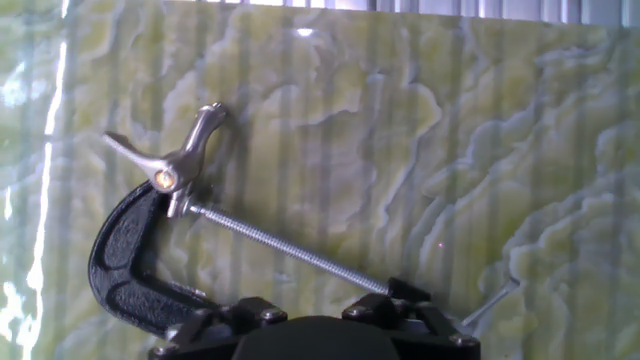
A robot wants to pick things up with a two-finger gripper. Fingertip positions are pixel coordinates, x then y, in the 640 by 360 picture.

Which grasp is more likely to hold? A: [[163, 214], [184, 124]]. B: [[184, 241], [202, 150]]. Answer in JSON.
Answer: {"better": "A", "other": "slips"}

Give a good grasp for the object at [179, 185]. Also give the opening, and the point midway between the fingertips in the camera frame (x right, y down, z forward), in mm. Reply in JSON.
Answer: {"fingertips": [[172, 139], [198, 198]], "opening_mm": 54, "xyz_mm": [-114, -6, 375]}

